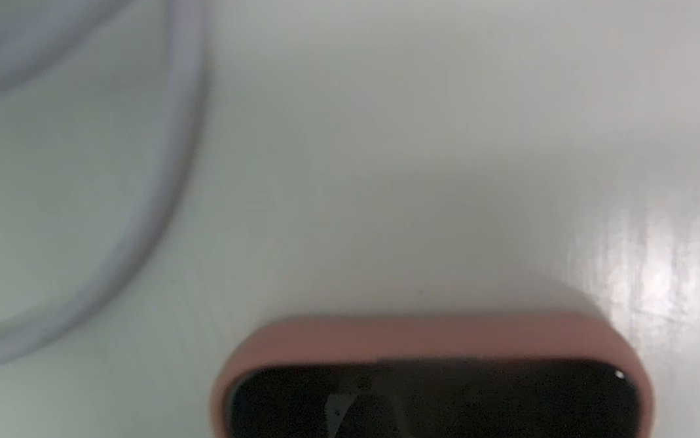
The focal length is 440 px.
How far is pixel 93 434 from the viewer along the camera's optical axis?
97 mm

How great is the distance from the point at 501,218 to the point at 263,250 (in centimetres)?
4.0

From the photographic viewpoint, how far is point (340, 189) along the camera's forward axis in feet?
0.237

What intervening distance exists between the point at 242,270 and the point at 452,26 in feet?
0.163

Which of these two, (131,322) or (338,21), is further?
(131,322)

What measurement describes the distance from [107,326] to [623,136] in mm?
93

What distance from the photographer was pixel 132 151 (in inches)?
3.00

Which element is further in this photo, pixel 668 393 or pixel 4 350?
pixel 4 350

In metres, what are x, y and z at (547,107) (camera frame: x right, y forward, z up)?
(0.029, 0.062, 0.015)

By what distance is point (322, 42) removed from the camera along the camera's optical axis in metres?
0.066

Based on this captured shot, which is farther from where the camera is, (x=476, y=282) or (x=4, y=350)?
(x=4, y=350)

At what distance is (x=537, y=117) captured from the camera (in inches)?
2.47

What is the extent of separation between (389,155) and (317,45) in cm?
1.7

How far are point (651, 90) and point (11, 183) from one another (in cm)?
10.0

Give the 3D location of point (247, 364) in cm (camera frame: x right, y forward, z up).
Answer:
(-1.5, 7.0, -2.1)

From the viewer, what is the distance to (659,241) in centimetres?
6.5

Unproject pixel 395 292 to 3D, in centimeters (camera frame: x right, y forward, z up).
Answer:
(0.8, 7.6, -1.2)

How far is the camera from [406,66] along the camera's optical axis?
0.212 ft

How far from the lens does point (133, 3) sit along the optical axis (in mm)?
69

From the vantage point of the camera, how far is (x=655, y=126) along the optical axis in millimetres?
60
